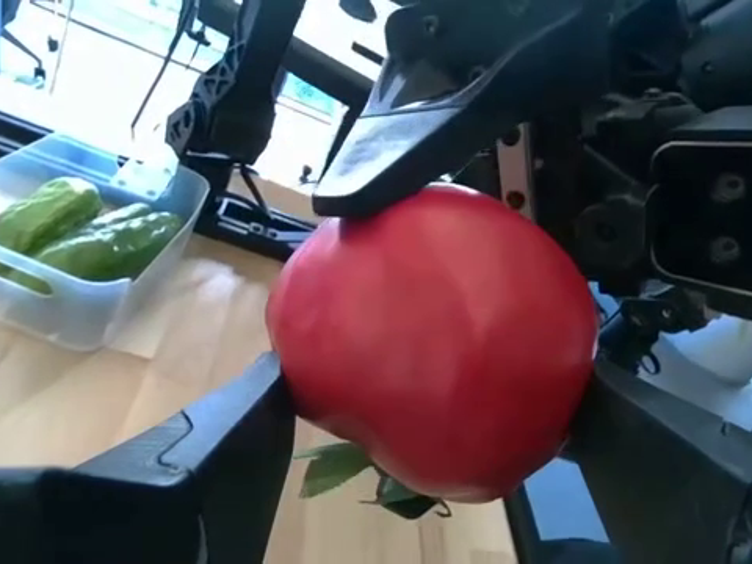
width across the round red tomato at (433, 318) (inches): 2.3
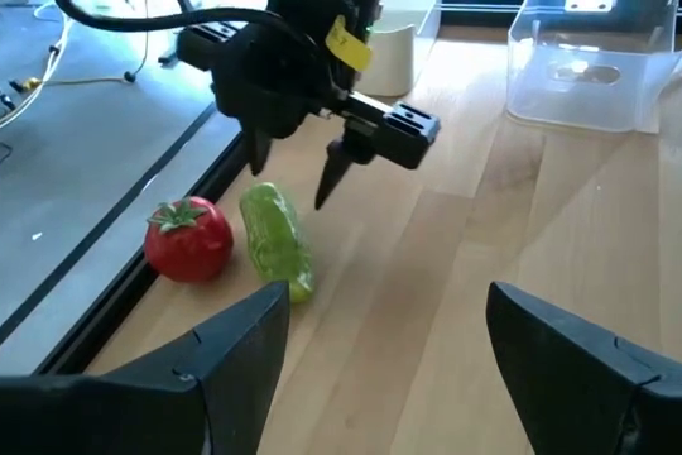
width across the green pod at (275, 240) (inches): 1.8
